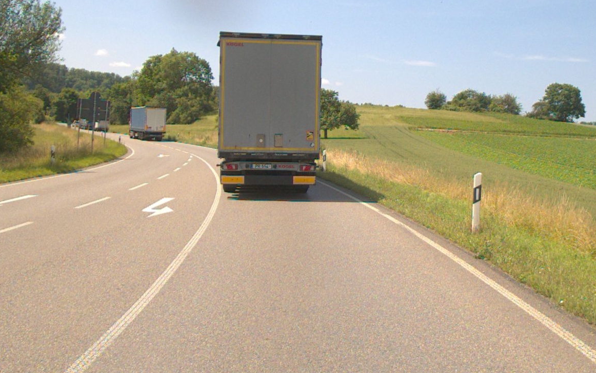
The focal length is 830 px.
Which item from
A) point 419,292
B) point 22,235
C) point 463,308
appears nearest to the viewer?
point 463,308

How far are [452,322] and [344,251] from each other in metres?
4.58

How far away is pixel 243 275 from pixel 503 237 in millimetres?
4735

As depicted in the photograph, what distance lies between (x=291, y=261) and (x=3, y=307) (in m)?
3.76

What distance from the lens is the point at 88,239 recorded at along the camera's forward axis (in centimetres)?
1285

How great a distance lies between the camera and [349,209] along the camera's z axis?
18.4m

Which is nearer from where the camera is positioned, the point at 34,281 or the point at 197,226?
the point at 34,281

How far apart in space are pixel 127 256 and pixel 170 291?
252 cm

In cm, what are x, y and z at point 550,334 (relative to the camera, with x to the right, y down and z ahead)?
(204, 113, 663)

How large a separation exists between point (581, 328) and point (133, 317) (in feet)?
12.5

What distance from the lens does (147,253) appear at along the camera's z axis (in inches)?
447

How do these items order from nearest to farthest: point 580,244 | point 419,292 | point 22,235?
point 419,292 → point 580,244 → point 22,235

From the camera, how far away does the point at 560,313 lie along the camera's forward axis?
745cm

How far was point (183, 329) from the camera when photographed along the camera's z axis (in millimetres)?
6890

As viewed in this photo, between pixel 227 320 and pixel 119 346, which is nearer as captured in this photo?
pixel 119 346

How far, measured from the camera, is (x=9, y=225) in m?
14.3

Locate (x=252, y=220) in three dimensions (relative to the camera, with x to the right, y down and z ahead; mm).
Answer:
(-865, 603, 15912)

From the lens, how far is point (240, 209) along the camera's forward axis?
59.7ft

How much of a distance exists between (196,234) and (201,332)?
263 inches

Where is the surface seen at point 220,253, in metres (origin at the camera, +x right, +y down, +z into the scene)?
(-1.04, 0.86, 11.35)

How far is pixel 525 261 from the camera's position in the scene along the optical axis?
1034 cm

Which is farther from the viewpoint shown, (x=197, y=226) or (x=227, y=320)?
(x=197, y=226)

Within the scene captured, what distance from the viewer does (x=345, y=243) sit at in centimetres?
1256
